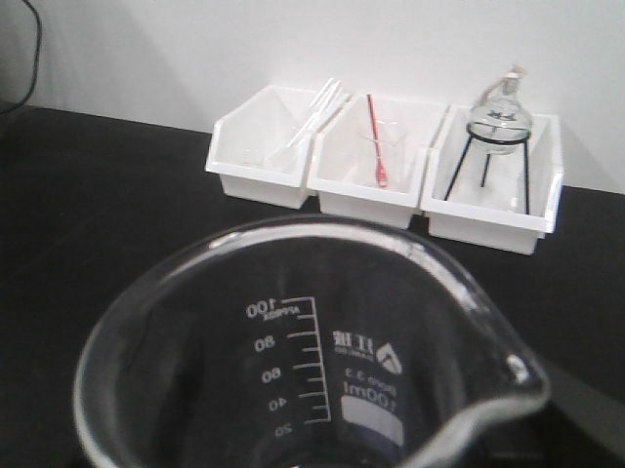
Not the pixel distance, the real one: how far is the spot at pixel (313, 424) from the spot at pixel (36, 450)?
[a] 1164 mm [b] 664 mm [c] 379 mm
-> c
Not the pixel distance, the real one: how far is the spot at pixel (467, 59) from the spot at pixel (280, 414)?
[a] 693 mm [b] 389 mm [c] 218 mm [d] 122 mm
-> a
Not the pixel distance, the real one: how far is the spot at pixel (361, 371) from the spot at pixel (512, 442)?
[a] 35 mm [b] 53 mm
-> b
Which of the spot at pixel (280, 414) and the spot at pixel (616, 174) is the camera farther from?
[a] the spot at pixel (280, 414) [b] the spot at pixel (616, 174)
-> b
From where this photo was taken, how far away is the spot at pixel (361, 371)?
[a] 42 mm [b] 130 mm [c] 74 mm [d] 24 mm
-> b
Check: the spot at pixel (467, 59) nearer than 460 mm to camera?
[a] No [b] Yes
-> a
